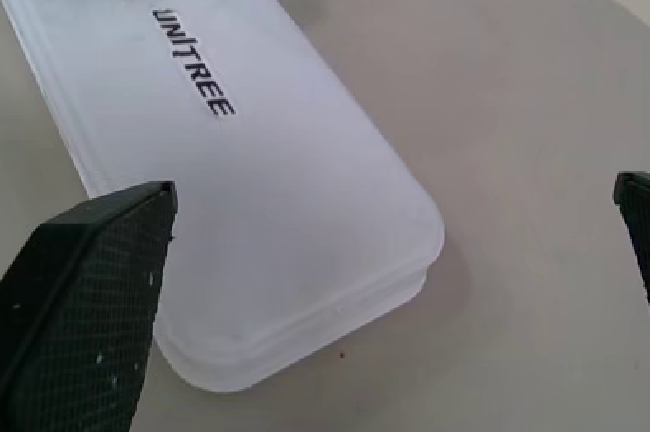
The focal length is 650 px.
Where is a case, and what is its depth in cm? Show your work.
Location: (241, 162)
Opposite edges: (80, 175), (324, 61)
Span in pixels = sqrt((324 - 80)^2 + (175 - 61)^2) = 269 px
Actual span ≈ 8.1 cm
Depth = focal length * actual span / span in pixels = 650 * 8.1 / 269 = 19.6 cm
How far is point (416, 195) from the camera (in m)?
0.18
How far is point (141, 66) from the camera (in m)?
0.20
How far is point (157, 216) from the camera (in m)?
0.09
